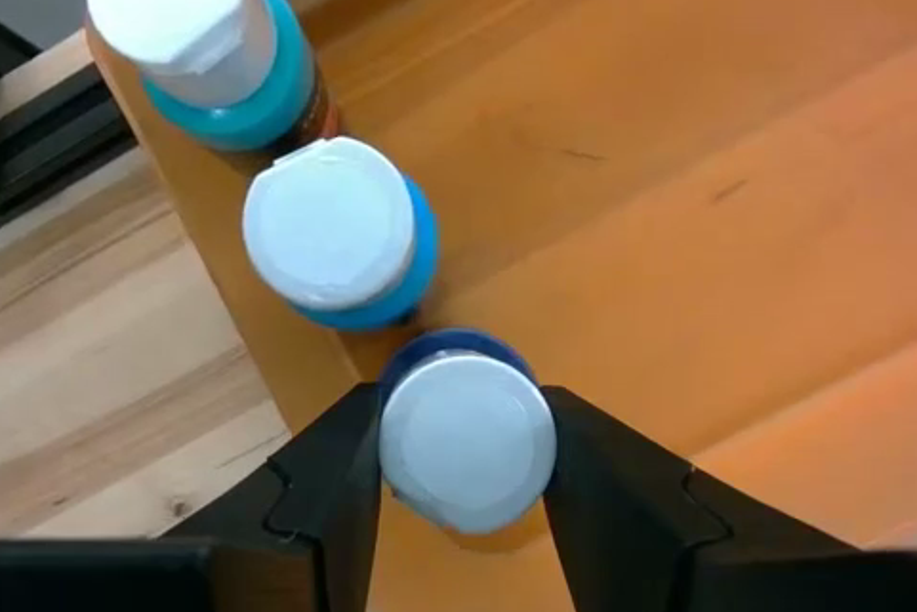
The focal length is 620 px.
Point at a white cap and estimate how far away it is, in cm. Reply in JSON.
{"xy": [328, 216], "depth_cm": 9.0}
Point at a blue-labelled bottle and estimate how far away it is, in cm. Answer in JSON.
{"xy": [204, 27], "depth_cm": 9.3}
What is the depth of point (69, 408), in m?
0.199
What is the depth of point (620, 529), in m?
0.073
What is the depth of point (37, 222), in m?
0.200
